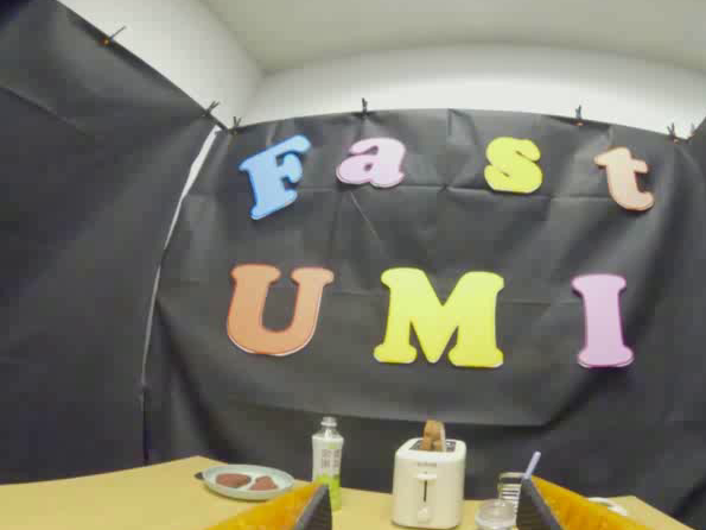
For the spot at (258,486) versus the spot at (641,197), closer to the camera is the spot at (258,486).
The spot at (678,286) lies at roughly 75.2 cm from the camera.
The range from the camera to the spot at (367,314) is 97.6 cm.
